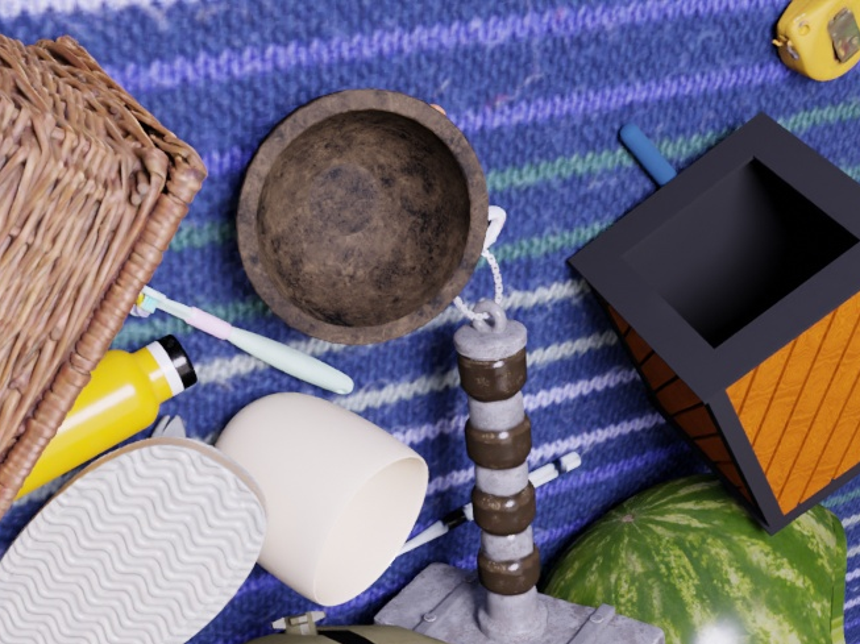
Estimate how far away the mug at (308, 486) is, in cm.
67.0
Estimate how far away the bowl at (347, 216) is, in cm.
59.4
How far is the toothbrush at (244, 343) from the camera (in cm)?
64.5
